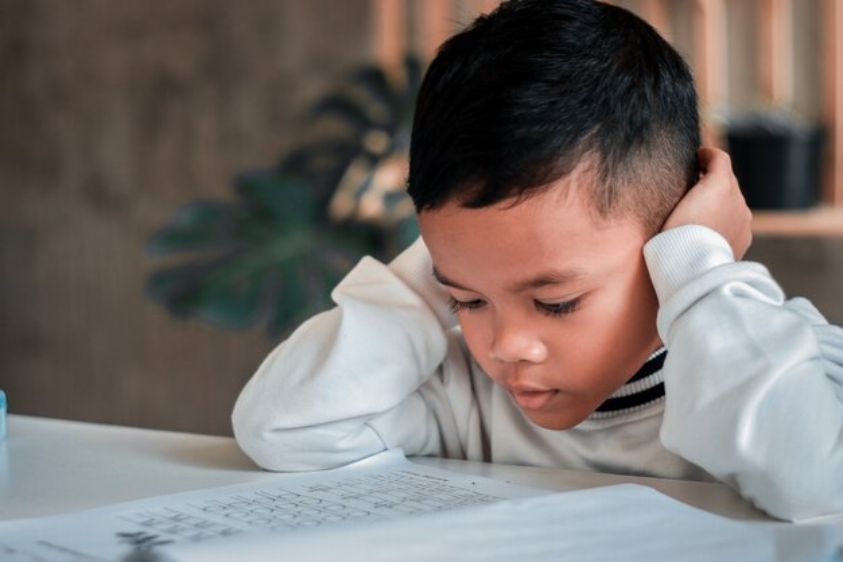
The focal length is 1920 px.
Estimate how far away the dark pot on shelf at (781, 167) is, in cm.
220.8
